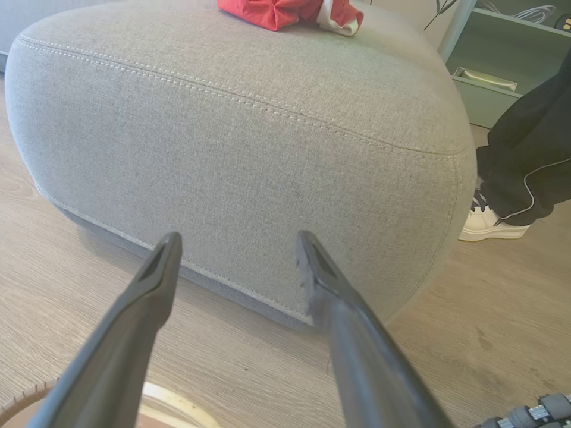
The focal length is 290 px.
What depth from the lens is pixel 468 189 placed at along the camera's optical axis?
0.269m

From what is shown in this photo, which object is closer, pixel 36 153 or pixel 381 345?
pixel 381 345

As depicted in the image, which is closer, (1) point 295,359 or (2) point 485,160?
(1) point 295,359

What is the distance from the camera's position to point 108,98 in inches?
10.58

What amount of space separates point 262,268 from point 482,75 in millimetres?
1604

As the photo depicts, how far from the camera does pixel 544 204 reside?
69.1 centimetres

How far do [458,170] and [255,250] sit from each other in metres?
0.197

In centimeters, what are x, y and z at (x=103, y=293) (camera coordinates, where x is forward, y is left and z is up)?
(42.9, 28.5, -12.6)

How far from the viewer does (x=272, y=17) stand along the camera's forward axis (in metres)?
0.309

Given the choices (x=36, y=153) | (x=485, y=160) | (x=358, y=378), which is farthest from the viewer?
(x=485, y=160)

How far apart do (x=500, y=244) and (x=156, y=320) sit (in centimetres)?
90.8

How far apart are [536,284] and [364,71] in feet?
2.260

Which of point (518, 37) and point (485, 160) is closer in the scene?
point (485, 160)

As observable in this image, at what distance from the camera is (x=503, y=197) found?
2.346 feet

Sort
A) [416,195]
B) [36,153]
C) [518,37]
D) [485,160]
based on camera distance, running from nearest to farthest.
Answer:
[416,195]
[36,153]
[485,160]
[518,37]

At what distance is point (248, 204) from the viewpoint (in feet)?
0.917

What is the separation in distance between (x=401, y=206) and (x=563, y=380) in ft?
1.741

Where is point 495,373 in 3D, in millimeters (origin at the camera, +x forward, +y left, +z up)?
(495, -331, -252)

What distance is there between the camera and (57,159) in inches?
12.86

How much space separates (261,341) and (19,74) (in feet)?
1.532

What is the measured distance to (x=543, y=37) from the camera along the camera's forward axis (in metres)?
1.251

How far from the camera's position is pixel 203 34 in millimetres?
285

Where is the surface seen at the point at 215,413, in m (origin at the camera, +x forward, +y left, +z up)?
(0.358, 0.088, -0.250)
